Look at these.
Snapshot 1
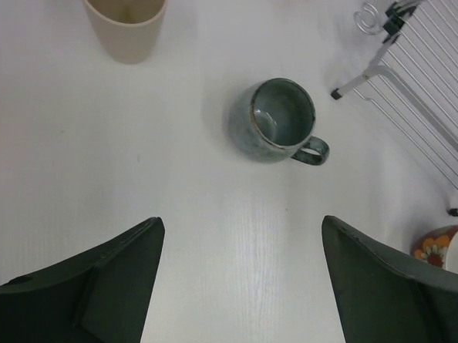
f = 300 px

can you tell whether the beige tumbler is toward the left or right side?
left

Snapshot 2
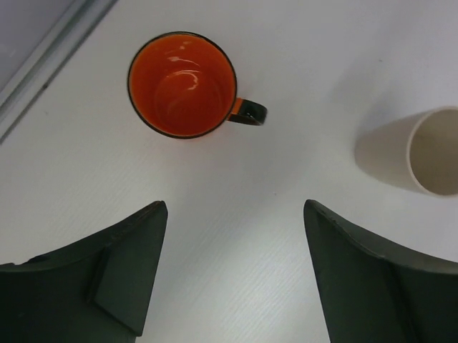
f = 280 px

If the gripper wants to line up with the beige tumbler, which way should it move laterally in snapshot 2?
right

